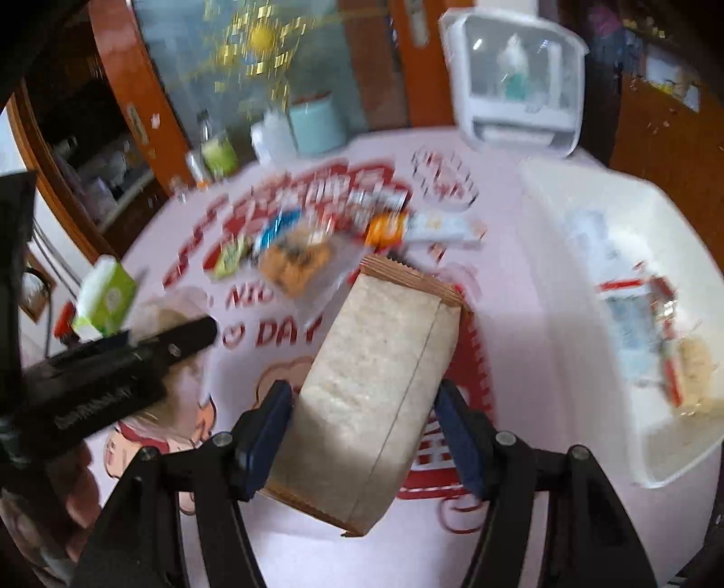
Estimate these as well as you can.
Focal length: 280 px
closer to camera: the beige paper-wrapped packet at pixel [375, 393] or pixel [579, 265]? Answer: beige paper-wrapped packet at pixel [375, 393]
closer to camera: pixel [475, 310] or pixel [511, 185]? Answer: pixel [475, 310]
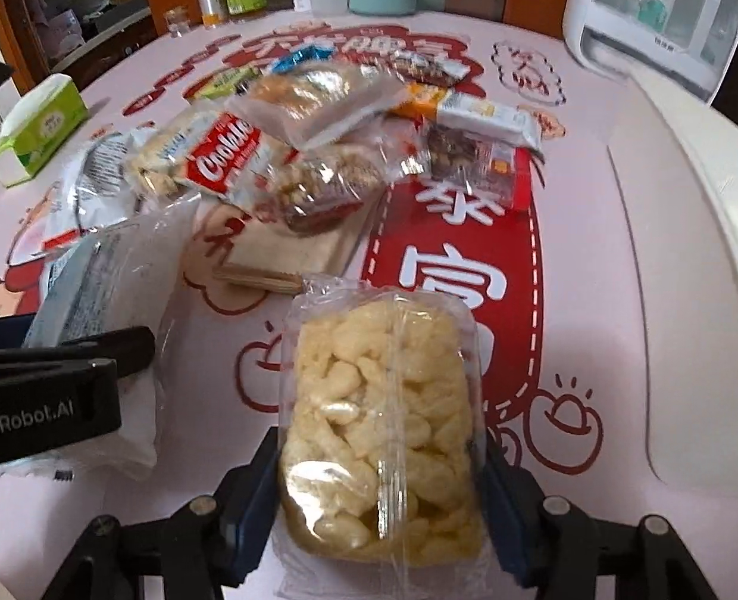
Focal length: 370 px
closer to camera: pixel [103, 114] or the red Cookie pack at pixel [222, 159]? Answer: red Cookie pack at pixel [222, 159]
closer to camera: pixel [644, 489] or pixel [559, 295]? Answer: pixel [644, 489]
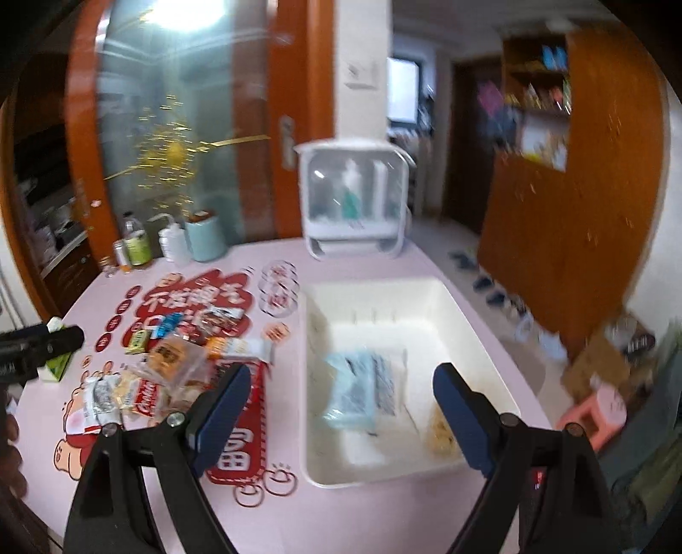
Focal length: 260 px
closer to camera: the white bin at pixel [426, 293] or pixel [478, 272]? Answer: white bin at pixel [426, 293]
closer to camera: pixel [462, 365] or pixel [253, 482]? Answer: pixel [253, 482]
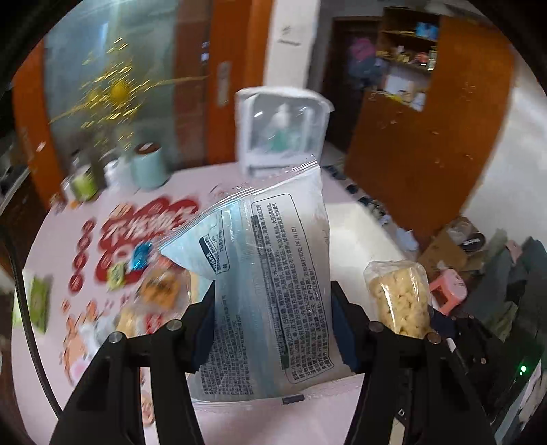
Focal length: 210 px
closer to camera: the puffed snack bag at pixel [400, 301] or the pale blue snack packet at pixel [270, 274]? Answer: pale blue snack packet
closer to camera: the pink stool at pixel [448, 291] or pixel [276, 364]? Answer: pixel [276, 364]
